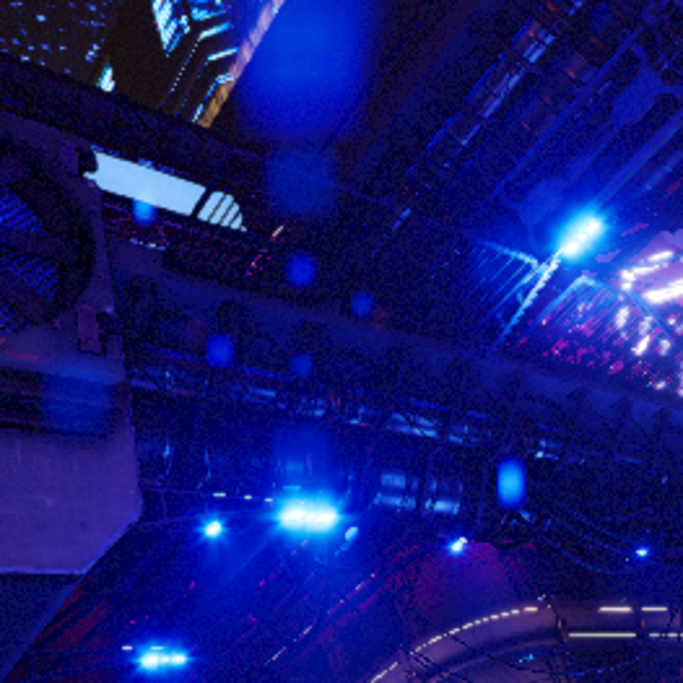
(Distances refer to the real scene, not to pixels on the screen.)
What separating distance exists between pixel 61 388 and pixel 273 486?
21.7 feet

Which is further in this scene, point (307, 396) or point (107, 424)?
point (307, 396)

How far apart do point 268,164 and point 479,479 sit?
27.6ft

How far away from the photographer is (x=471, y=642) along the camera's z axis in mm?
30777

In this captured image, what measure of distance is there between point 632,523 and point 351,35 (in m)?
63.2

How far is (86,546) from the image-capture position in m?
7.87

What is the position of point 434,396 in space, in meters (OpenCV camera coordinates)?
(1.79, 1.07, 16.50)

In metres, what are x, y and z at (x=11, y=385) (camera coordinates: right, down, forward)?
(-3.11, 0.41, 7.64)

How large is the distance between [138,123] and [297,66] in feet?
104

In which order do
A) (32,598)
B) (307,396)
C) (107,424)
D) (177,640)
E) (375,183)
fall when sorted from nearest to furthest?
(32,598) < (107,424) < (307,396) < (375,183) < (177,640)

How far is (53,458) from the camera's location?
8.29m

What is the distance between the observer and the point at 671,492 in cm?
2158

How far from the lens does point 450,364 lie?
617 inches

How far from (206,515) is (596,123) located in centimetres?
1205

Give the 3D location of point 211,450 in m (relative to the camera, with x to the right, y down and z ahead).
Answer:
(-2.13, 1.75, 13.35)

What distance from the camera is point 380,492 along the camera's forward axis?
1540cm

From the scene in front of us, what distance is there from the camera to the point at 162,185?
158ft

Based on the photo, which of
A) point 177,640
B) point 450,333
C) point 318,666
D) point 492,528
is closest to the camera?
point 450,333

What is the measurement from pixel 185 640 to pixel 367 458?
1534 cm

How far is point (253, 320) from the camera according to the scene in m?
13.2

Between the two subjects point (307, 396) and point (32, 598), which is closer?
point (32, 598)

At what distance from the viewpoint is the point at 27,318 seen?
8.27 meters

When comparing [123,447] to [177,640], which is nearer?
[123,447]
